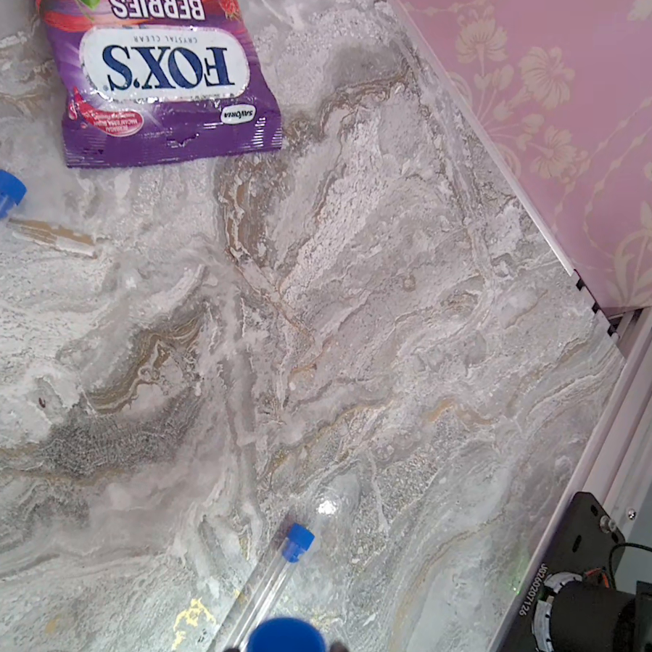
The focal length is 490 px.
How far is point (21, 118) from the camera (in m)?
0.27
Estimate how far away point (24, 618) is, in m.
0.25
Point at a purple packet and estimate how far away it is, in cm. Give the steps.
Position in the image: (168, 96)
Edge pixels: (58, 68), (252, 44)
Apparent span = sqrt((252 - 58)^2 + (68 - 44)^2) = 195 px
True span ≈ 11.5 cm
Depth = focal length * true span / apparent span = 490 * 11.5 / 195 = 28.9 cm
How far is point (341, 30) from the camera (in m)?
0.36
